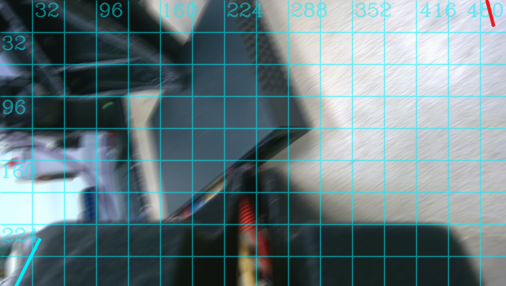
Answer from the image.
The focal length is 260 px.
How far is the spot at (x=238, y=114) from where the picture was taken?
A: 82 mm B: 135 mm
B: 135 mm
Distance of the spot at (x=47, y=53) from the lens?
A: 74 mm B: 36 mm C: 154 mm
C: 154 mm
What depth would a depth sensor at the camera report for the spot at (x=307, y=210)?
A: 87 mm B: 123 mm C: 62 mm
A: 87 mm
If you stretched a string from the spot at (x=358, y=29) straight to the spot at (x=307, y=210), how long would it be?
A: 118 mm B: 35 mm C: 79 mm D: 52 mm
C: 79 mm
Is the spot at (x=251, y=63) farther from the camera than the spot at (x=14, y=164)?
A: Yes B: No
B: No
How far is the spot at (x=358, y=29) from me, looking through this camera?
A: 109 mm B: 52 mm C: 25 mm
A: 109 mm
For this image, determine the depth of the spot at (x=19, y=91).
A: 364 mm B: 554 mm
A: 364 mm
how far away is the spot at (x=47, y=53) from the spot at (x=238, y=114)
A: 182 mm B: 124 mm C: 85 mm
B: 124 mm
